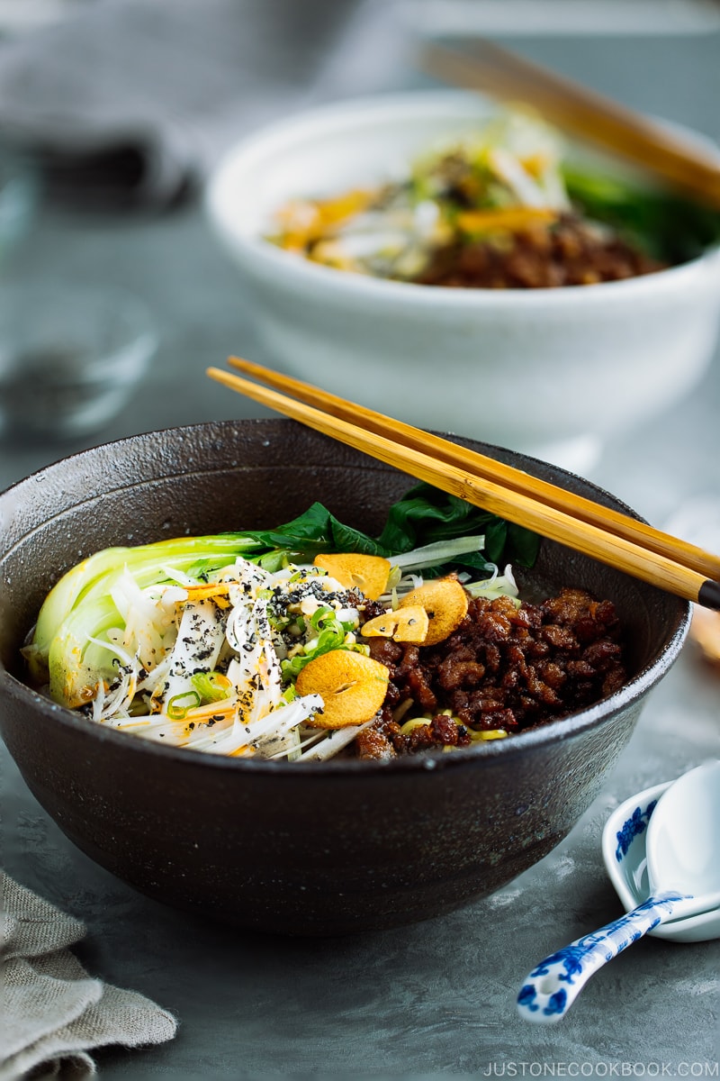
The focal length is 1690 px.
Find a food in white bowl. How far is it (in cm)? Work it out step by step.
Pixel: (488, 220)
Opposite edges: (277, 220), (688, 229)
Span in the image = √((688 - 277)² + (229 - 220)²) = 411 px
Physical span ≈ 16.6 cm
Depth = focal length × physical span / span in the image = 1690 × 16.6 / 411 = 68.3 cm
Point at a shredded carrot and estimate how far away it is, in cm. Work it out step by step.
Pixel: (504, 218)
Opposite edges: (458, 222), (558, 214)
Span in the image = √((558 - 458)² + (222 - 214)²) = 100 px
Physical span ≈ 3.9 cm
Depth = focal length × physical span / span in the image = 1690 × 3.9 / 100 = 65.9 cm
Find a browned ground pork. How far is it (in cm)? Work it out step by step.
Pixel: (499, 671)
Opposite edges: (356, 739), (617, 631)
Span in the image = √((617 - 356)² + (739 - 631)²) = 282 px
Physical span ≈ 7.4 cm
Depth = focal length × physical span / span in the image = 1690 × 7.4 / 282 = 44.3 cm
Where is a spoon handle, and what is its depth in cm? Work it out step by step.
Pixel: (586, 960)
Opposite edges: (519, 1012), (679, 893)
Span in the image = √((679 - 519)² + (1012 - 893)²) = 199 px
Physical span ≈ 4.5 cm
Depth = focal length × physical span / span in the image = 1690 × 4.5 / 199 = 38.2 cm
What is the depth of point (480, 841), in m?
0.393
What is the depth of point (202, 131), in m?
0.922
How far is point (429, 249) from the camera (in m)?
0.667
